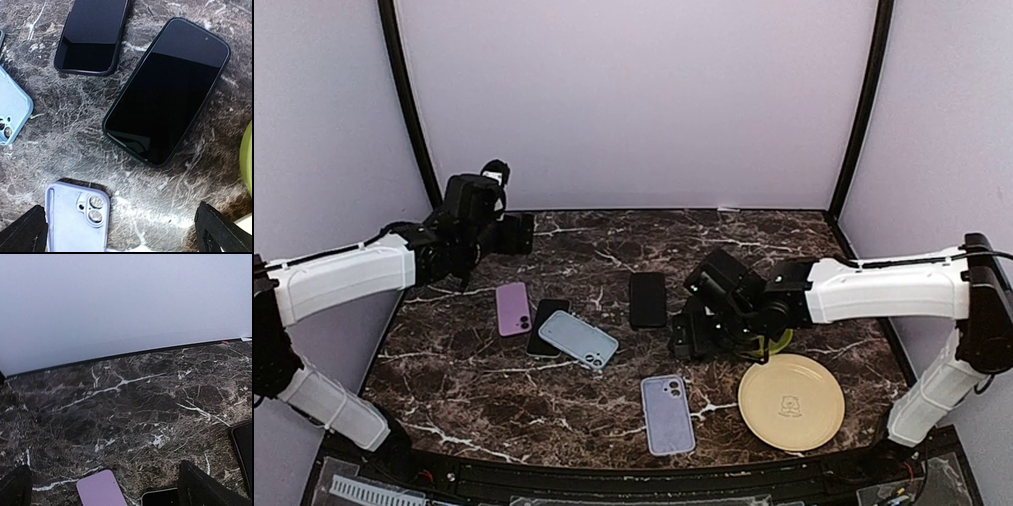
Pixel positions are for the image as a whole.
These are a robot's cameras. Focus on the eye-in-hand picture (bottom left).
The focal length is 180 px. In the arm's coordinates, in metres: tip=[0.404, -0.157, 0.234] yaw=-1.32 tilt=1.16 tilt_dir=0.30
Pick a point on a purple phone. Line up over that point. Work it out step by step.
Purple phone: pixel (99, 490)
Spot straight below the gripper: (122, 500)
Gap right in the image ≈ -0.037 m
Gap up in the image ≈ 0.020 m
Image right, in the arm's axes = (cos(yaw), sin(yaw)) = (cos(-1.32), sin(-1.32)) = (0.248, -0.969)
Image up, in the arm's axes = (-sin(yaw), cos(yaw)) = (0.969, 0.248)
Move = gap right * image right + gap up * image up = -0.037 * (0.248, -0.969) + 0.020 * (0.969, 0.248) = (0.010, 0.041) m
New position = tip + move = (0.404, -0.157) + (0.010, 0.041) = (0.414, -0.116) m
Distance to move = sqrt(0.010^2 + 0.041^2) = 0.042 m
Lined up already (within 0.02 m)? 0.042 >= 0.02, so no
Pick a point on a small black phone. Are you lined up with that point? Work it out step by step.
Small black phone: pixel (163, 498)
Spot straight below the gripper: (122, 500)
Gap right in the image ≈ 0.068 m
Gap up in the image ≈ -0.004 m
Image right, in the arm's axes = (cos(yaw), sin(yaw)) = (cos(-1.32), sin(-1.32)) = (0.248, -0.969)
Image up, in the arm's axes = (-sin(yaw), cos(yaw)) = (0.969, 0.248)
Move = gap right * image right + gap up * image up = 0.068 * (0.248, -0.969) + (-0.004) * (0.969, 0.248) = (0.013, -0.067) m
New position = tip + move = (0.404, -0.157) + (0.013, -0.067) = (0.417, -0.224) m
Distance to move = sqrt(0.013^2 + (-0.067)^2) = 0.068 m
Lined up (within 0.02 m)? 0.068 >= 0.02, so no
